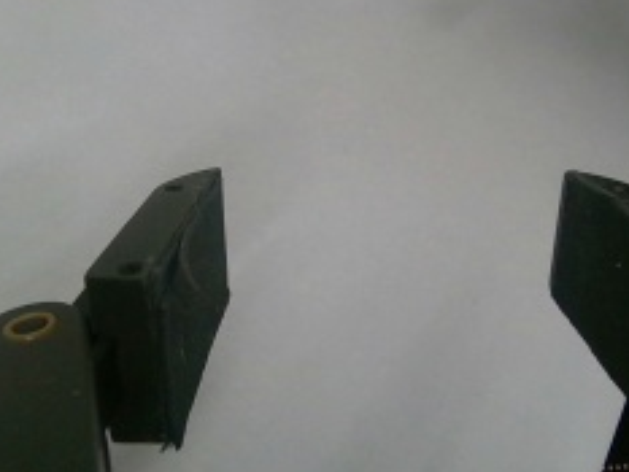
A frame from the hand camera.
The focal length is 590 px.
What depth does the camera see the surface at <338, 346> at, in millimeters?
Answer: about 169 mm
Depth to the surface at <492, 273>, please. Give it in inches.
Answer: about 8.0 in
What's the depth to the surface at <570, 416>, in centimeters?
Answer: about 19.7 cm
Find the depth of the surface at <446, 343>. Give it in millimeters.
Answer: about 185 mm
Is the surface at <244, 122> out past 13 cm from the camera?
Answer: yes
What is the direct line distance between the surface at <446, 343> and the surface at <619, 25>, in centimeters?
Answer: about 22.5 cm
